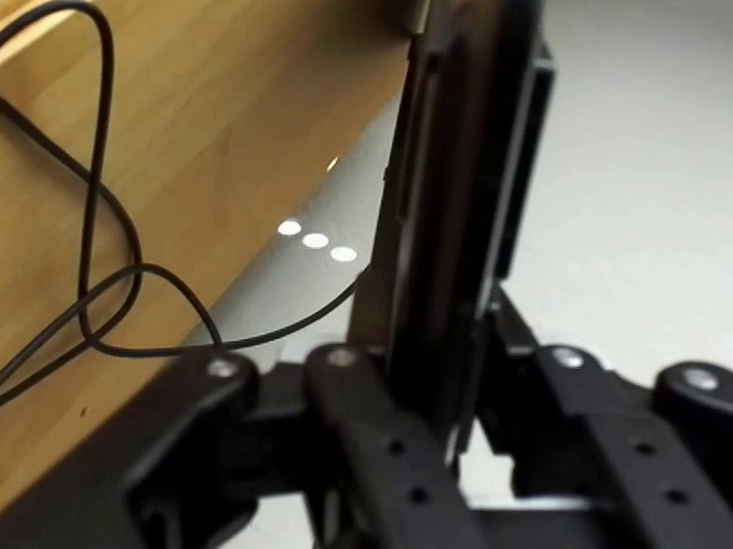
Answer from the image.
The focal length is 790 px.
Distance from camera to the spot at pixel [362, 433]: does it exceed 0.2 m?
Nope.
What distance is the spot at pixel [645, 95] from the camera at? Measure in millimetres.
654 mm.
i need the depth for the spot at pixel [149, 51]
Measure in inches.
11.1 in.
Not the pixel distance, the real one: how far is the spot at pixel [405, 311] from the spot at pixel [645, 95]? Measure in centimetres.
59.4 cm.
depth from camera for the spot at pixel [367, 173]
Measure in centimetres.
57.2 cm.
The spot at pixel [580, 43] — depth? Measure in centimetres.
69.2 cm.
